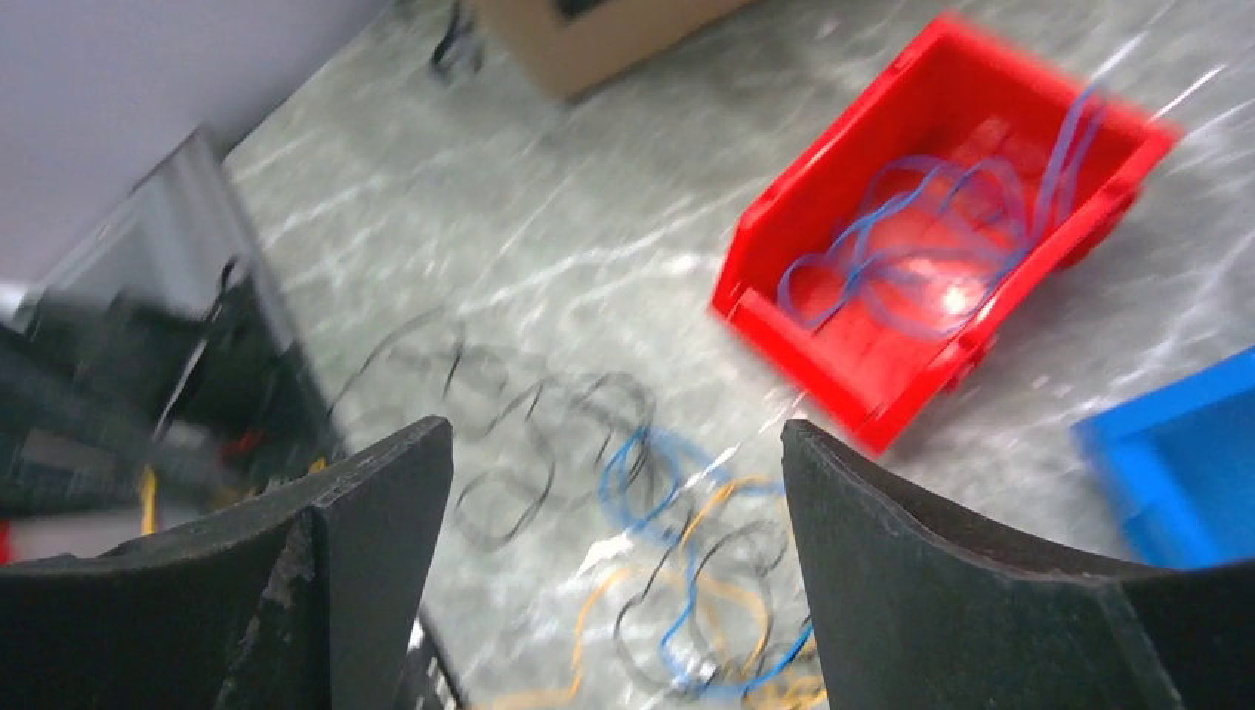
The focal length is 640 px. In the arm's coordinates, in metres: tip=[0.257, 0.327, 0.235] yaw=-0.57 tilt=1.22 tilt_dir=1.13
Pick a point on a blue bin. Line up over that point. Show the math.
Blue bin: pixel (1200, 451)
Going straight down, the gripper lands at: (768, 509)
Error right in the picture ≈ 0.199 m
Error up in the picture ≈ 0.021 m
Picture right, in the arm's axes = (cos(yaw), sin(yaw)) = (cos(-0.57), sin(-0.57)) = (0.842, -0.540)
Picture up, in the arm's axes = (-sin(yaw), cos(yaw)) = (0.540, 0.842)
Move = error right × picture right + error up × picture up = 0.199 × (0.842, -0.540) + 0.021 × (0.540, 0.842) = (0.179, -0.090) m
New position = tip + move = (0.257, 0.327) + (0.179, -0.090) = (0.436, 0.237) m
Length of the move = √(0.179² + (-0.090)²) = 0.200 m
Lined up to begin with (within 0.02 m)? 0.200 ≥ 0.02, so no
